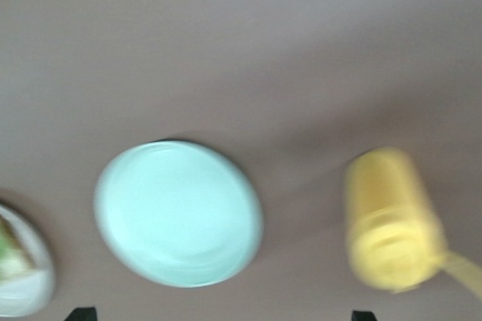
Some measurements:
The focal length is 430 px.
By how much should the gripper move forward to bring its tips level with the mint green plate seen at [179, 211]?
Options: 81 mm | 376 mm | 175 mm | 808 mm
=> 376 mm
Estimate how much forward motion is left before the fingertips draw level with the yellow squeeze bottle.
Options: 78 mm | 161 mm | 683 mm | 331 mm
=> 161 mm
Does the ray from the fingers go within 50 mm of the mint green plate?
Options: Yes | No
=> No
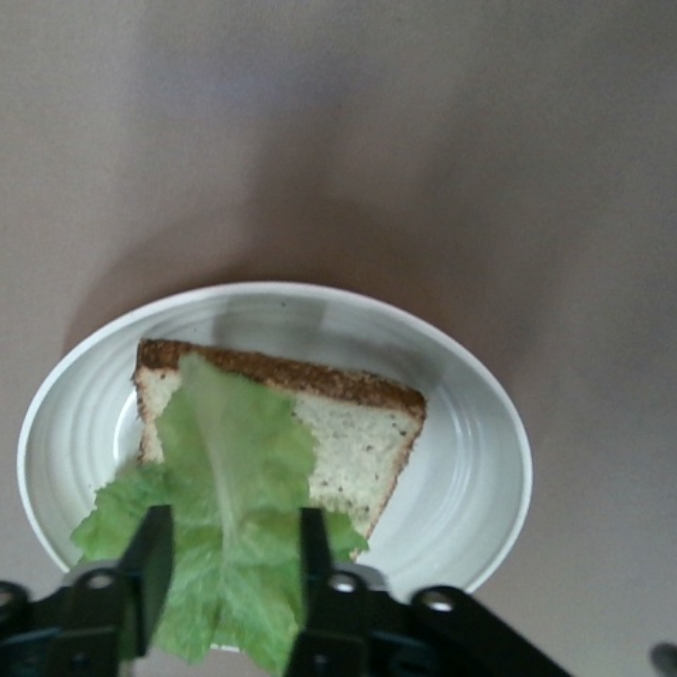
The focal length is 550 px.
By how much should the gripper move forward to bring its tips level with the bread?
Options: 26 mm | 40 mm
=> 40 mm
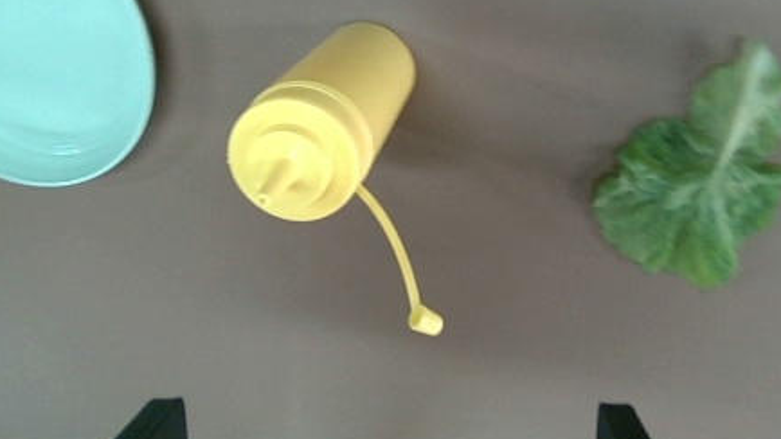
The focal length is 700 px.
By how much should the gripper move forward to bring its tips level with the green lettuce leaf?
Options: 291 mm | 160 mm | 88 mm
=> 291 mm
